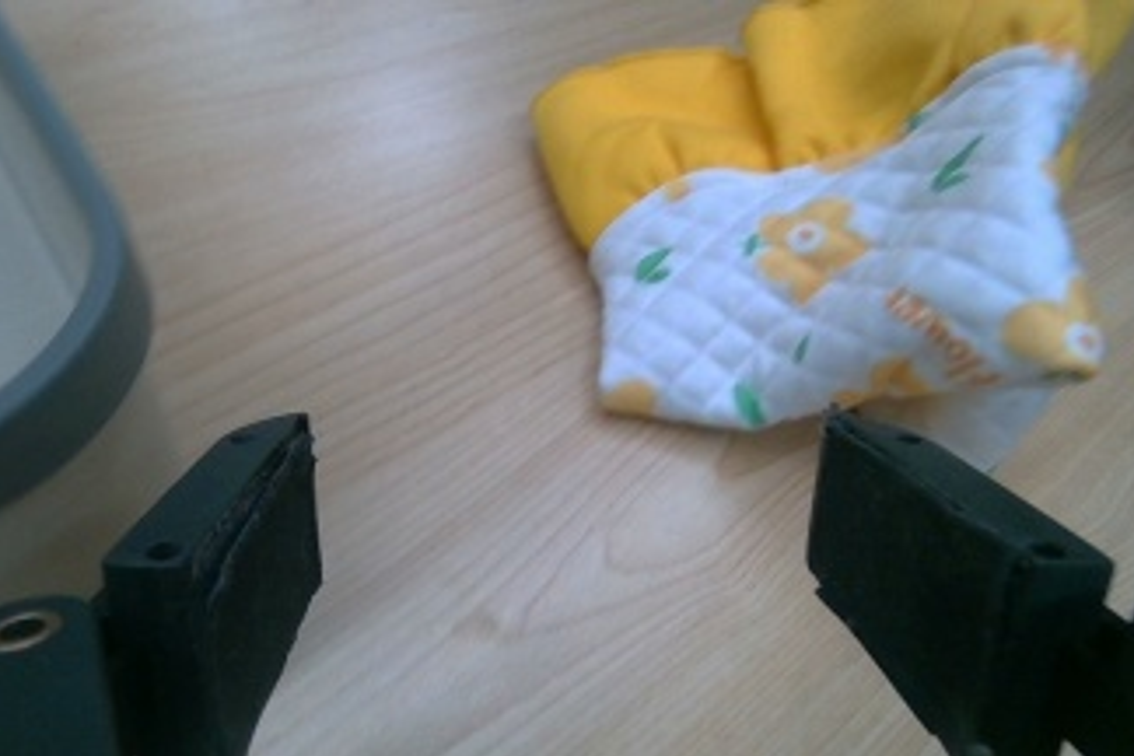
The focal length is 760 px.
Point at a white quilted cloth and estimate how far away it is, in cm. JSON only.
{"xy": [813, 288], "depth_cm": 19.4}
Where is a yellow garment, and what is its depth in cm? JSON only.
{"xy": [649, 117], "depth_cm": 23.8}
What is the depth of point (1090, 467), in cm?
21.7
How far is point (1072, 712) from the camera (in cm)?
6.7
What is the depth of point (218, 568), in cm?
7.2
